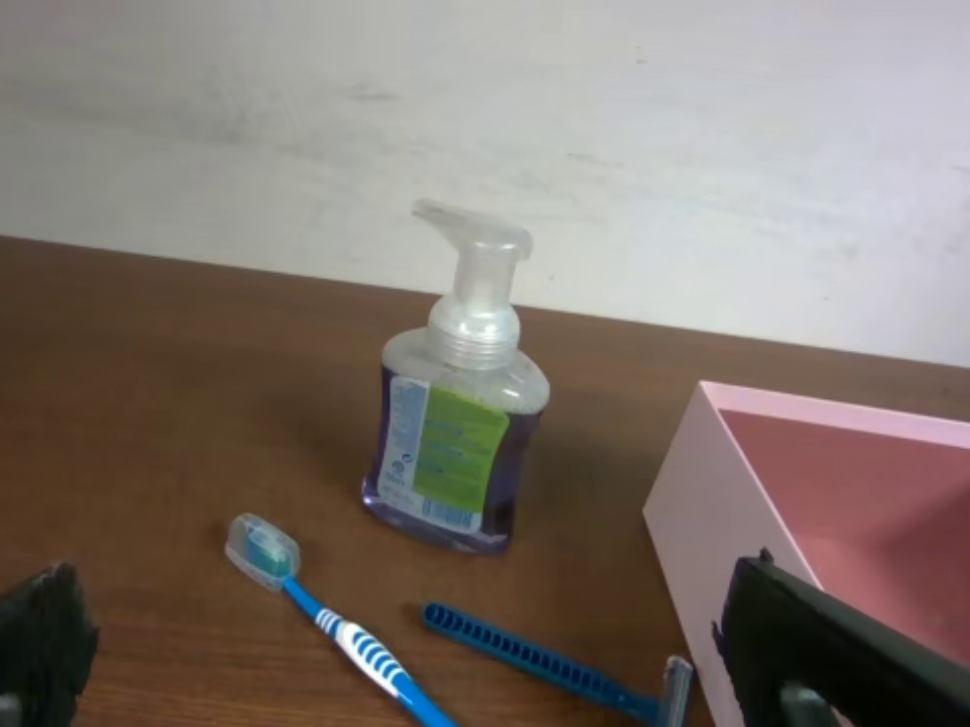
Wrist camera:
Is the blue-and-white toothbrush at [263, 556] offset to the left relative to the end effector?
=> yes
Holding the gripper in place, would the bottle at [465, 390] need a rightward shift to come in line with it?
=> no
